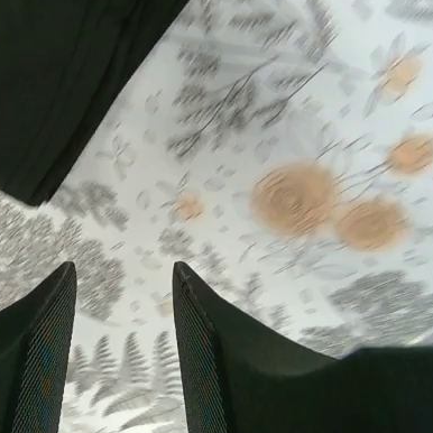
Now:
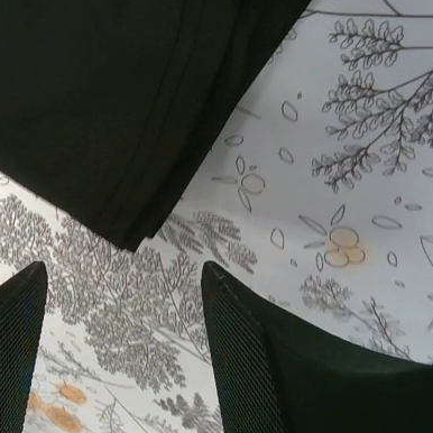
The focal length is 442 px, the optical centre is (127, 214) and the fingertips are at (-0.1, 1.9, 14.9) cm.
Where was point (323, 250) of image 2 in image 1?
[173, 208]
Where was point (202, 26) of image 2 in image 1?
[95, 38]
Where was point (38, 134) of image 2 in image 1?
out of view
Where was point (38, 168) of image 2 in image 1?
out of view
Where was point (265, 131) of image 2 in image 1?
[134, 118]
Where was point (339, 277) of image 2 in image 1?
[184, 228]
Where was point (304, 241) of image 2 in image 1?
[160, 202]
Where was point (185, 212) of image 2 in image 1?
[72, 183]
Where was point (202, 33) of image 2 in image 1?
[94, 43]
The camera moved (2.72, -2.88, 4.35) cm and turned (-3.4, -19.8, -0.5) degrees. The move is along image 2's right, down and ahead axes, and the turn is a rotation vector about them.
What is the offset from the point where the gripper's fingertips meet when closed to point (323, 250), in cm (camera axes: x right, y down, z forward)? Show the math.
Match in image 1: (173, 208)
Lens distortion: small
With the camera's turn undone = (173, 208) rotated by (3.4, 19.8, 0.5) degrees = (341, 181)
Shift in y = 181 − 250 = -69 px
Pixels from centre = 181 − 214 = -33 px
Depth = (focal length × move down − pixels from centre × move ahead) / shift = (442 × (-2.88) − (-33) × 4.35) / (-69) = (-1272.96 − (-143.55)) / (-69) = -1129.41 / (-69) = 16.4 cm
Right of the camera = (x − centre x) × depth / focal length = (323 − 127) × 16.4 / 442 = 7.3 cm
Down from the camera = (y − centre y) × depth / focal length = (250 − 214) × 16.4 / 442 = 1.3 cm
From the fingertips = (right, down, depth) − fingertips = (7.3, 1.3, 16.4) − (-0.1, 1.9, 14.9) = (7.4, -0.6, 1.5) cm
Between the fingers? no
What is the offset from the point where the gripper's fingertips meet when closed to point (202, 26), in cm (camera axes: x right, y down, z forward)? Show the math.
Match in image 1: (95, 38)
Lens distortion: small
With the camera's turn undone = (95, 38) rotated by (3.4, 19.8, 0.5) degrees = (254, 0)
Shift in x = 254 − 202 = 52 px
Pixels from centre = 254 − 127 = 127 px
Depth = (focal length × move right − pixels from centre × move ahead) / shift = (442 × 2.72 − 127 × 4.35) / 52 = (1202.24 − 552.45) / 52 = 649.79 / 52 = 12.5 cm
Right of the camera = (x − centre x) × depth / focal length = (202 − 127) × 12.5 / 442 = 2.1 cm
Down from the camera = (y − centre y) × depth / focal length = (26 − 214) × 12.5 / 442 = -5.3 cm
From the fingertips = (right, down, depth) − fingertips = (2.1, -5.3, 12.5) − (-0.1, 1.9, 14.9) = (2.2, -7.2, -2.4) cm
Between the fingers? no
